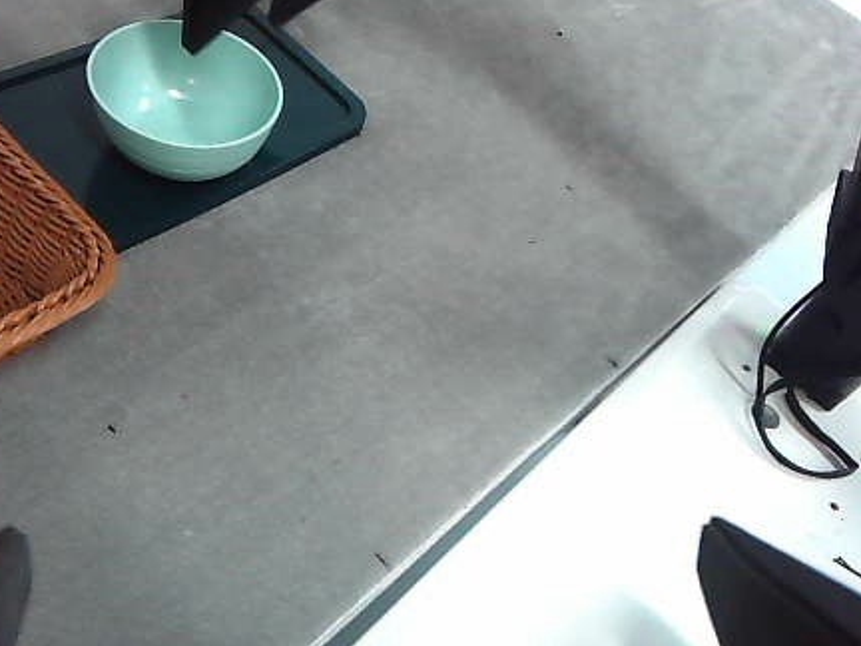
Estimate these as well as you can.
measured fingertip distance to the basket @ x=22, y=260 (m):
0.425
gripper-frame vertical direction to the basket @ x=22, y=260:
down
